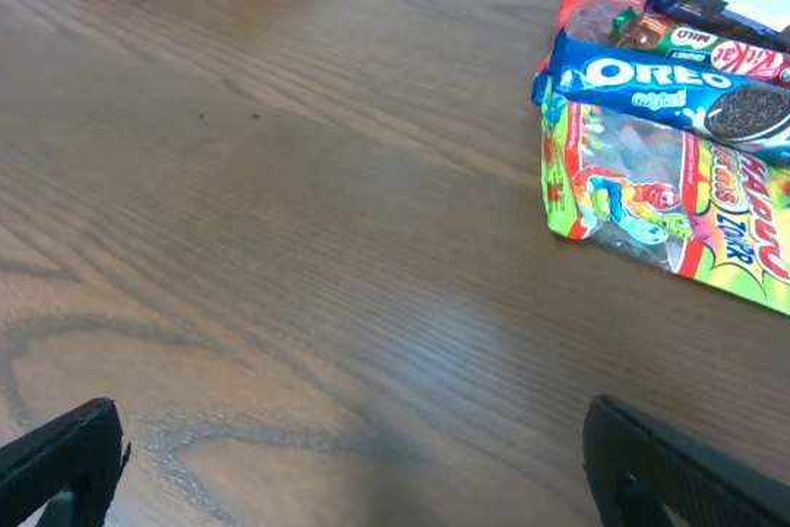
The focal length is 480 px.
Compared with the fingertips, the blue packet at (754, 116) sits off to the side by 26 centimetres to the right.
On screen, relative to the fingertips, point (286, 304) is higher.
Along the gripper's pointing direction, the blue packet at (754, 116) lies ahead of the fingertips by 24 centimetres.
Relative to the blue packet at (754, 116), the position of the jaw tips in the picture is lower.
